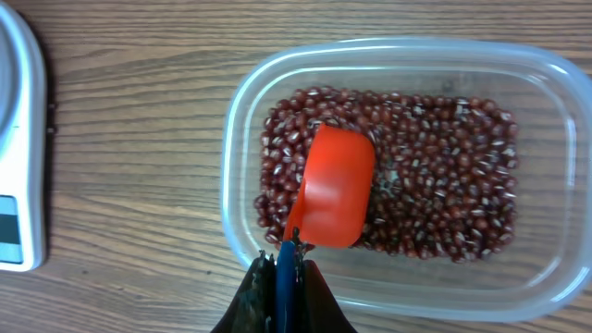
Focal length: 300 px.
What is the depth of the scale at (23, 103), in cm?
23.5
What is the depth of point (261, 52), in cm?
21.5
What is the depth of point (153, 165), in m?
0.231
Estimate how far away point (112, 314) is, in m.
0.237
